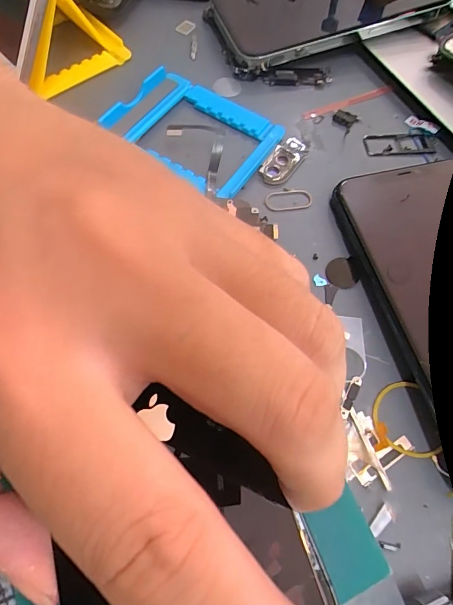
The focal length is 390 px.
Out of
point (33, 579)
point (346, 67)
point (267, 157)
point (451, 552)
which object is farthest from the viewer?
point (346, 67)

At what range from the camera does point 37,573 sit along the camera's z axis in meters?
0.10

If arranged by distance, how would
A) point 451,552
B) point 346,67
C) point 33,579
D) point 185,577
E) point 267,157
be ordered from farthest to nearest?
1. point 346,67
2. point 267,157
3. point 451,552
4. point 33,579
5. point 185,577

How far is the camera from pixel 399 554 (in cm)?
13.9

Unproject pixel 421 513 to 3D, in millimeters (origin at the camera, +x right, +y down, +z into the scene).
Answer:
(73, 79, 144)

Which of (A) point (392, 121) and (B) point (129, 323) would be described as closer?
(B) point (129, 323)

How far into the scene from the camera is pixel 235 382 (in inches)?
2.78

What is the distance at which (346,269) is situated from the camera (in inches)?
7.29

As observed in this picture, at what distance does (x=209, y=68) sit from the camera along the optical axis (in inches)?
9.57

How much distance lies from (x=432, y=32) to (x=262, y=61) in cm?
11.5

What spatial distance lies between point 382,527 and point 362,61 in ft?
0.85

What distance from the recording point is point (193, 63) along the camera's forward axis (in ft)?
0.81

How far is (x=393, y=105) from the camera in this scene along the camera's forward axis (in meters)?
0.23

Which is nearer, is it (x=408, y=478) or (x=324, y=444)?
(x=324, y=444)

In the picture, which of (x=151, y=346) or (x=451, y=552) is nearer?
(x=151, y=346)

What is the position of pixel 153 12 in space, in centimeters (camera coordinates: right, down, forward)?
(-4.9, -19.5, 26.0)

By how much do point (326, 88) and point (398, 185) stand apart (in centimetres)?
8.6

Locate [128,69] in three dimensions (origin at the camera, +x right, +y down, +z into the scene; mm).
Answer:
(-62, -147, 245)

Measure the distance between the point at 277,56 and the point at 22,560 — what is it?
26.3 cm

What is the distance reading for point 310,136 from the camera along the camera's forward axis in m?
0.22

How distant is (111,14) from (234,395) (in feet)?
0.89

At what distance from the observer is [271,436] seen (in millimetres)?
74

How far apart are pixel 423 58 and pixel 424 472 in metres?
0.24
